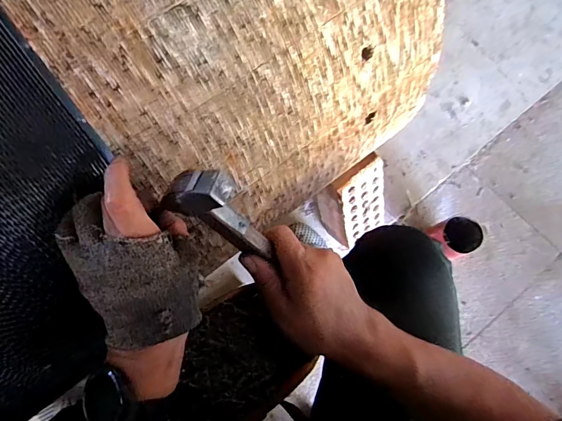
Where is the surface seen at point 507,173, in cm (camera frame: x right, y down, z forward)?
(55.1, -9.0, 105.5)

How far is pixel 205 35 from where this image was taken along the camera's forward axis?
13.15 inches

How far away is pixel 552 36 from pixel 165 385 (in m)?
1.288

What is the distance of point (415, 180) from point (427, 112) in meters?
0.178

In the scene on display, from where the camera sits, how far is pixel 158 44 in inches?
12.55

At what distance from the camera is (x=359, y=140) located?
523mm

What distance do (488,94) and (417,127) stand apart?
8.29 inches

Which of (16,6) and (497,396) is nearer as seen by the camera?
(16,6)

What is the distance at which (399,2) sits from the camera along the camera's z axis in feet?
1.388

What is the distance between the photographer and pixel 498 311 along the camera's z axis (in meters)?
0.967

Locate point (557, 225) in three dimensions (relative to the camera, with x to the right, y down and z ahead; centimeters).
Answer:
(65.3, 3.7, 103.5)

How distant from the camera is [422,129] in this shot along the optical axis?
1056mm

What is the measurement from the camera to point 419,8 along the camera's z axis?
443 millimetres

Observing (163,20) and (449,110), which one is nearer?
(163,20)

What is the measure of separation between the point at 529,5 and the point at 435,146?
1.669ft

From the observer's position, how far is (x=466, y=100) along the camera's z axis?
1.082 m

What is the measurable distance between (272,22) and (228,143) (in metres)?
0.114

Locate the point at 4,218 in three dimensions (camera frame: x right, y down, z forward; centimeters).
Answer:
(-21.5, 0.7, 29.3)

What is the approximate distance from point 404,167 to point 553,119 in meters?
0.402

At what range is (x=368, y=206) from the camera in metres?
0.856

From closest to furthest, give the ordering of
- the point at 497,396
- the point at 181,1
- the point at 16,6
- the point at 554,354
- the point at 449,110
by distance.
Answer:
the point at 16,6 → the point at 181,1 → the point at 497,396 → the point at 554,354 → the point at 449,110

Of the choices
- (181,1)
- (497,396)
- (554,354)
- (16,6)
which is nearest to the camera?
(16,6)

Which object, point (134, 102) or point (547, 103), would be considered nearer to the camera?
point (134, 102)
